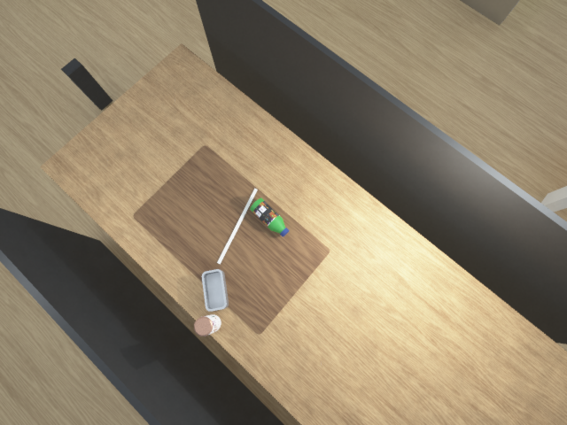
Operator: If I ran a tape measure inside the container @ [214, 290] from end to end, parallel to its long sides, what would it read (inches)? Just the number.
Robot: 4.3
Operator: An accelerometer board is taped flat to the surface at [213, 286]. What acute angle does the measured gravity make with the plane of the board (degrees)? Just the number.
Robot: 89
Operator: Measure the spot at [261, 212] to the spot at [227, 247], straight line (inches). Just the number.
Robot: 6.5
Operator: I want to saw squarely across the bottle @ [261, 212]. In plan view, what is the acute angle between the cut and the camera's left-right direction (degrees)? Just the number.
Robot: 44
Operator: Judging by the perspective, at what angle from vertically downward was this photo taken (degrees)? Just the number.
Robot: 15
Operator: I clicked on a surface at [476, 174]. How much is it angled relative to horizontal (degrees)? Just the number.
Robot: 90
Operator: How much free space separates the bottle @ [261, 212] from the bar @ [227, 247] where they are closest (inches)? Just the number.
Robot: 0.6
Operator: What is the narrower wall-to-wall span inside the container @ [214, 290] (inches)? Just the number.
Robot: 2.1
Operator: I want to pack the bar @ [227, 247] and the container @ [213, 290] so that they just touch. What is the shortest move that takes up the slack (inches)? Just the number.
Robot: 0.8
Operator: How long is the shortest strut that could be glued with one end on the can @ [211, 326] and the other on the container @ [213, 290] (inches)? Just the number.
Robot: 0.4
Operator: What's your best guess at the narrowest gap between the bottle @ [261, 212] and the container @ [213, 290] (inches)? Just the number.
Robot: 8.0
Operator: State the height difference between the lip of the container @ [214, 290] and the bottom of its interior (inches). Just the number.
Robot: 1.4
